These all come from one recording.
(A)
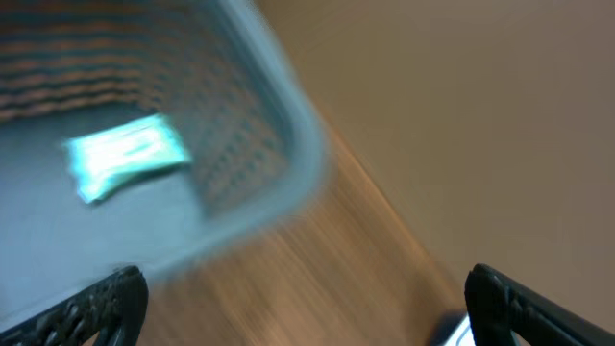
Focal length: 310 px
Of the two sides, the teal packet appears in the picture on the left.
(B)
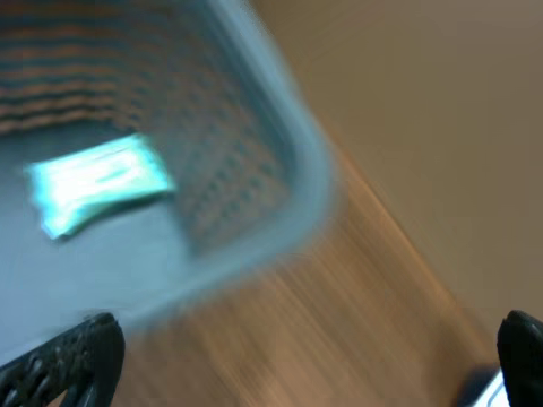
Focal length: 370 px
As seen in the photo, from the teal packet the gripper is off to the right.
